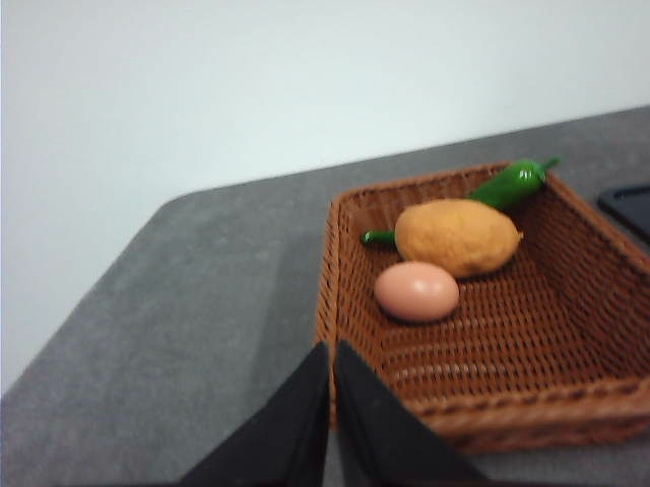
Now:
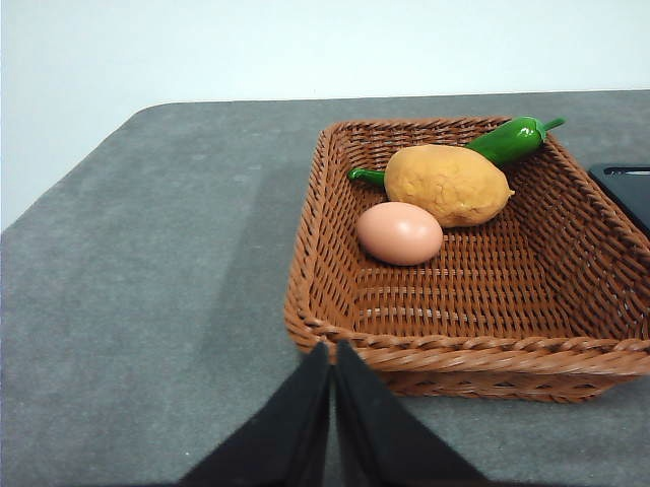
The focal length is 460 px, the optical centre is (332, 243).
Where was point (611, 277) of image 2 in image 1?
[631, 308]
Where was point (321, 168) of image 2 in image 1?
[333, 240]
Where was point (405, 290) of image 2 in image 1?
[431, 348]
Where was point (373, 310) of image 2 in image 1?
[401, 373]
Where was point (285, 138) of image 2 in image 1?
[299, 210]
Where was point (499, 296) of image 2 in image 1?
[524, 341]
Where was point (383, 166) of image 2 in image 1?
[393, 226]
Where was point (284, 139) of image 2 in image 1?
[299, 211]
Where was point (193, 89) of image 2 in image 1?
[210, 177]
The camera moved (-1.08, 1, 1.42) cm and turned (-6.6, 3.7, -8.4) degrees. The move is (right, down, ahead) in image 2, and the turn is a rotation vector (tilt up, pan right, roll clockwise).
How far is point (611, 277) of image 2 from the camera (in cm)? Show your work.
Same point in image 1: (631, 308)
Lens distortion: small
Corrected for the turn = (631, 308) rotated by (6.6, -3.7, 8.4) degrees = (579, 292)
Shift in x = 579 - 611 = -32 px
Pixels from centre = 579 - 332 = 247 px
Depth = (focal length * move right - pixels from centre * move ahead) / shift = (460 * (-1.08) - 247 * 1.42) / (-32) = (-496.8 - 350.74) / (-32) = -847.54 / (-32) = 26.5 cm
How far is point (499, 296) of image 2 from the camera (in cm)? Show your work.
Same point in image 1: (524, 341)
Lens distortion: small
Corrected for the turn = (524, 341) rotated by (6.6, -3.7, 8.4) degrees = (475, 309)
Shift in x = 475 - 499 = -24 px
Pixels from centre = 475 - 332 = 143 px
Depth = (focal length * move right - pixels from centre * move ahead) / shift = (460 * (-1.08) - 143 * 1.42) / (-24) = (-496.8 - 203.06) / (-24) = -699.86 / (-24) = 29.2 cm
